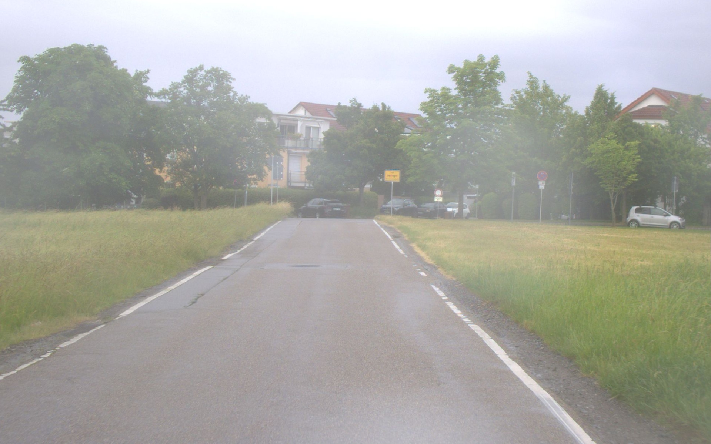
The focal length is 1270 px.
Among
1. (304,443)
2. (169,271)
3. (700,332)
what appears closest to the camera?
(304,443)

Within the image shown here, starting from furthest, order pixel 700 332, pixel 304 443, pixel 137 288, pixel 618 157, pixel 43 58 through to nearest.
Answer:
pixel 43 58 → pixel 618 157 → pixel 137 288 → pixel 700 332 → pixel 304 443

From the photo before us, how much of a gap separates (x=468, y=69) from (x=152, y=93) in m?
19.7

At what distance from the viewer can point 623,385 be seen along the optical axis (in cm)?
1026

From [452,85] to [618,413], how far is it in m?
67.2

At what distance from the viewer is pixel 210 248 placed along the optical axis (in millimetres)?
31486

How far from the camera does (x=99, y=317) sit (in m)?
16.8

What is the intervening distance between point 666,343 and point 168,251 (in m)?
14.2

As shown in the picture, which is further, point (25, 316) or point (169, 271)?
point (169, 271)

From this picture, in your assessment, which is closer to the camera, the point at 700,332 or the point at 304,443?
the point at 304,443

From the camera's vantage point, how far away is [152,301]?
18414mm

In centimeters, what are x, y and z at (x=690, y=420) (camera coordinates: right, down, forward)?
(226, 135, 850)

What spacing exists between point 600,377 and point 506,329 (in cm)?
412

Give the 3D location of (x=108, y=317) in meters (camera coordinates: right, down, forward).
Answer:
(-3.25, 1.32, 16.84)

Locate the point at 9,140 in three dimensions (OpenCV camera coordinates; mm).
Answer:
(-19554, -4382, 72277)

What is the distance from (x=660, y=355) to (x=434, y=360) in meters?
2.70

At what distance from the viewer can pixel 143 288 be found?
20855mm

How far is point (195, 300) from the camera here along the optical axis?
1855 cm

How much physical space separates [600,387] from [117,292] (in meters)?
10.3

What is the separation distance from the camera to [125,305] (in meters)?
18.2

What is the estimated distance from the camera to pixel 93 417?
8.82 metres

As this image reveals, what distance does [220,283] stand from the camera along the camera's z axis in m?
22.0

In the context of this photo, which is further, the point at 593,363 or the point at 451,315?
the point at 451,315
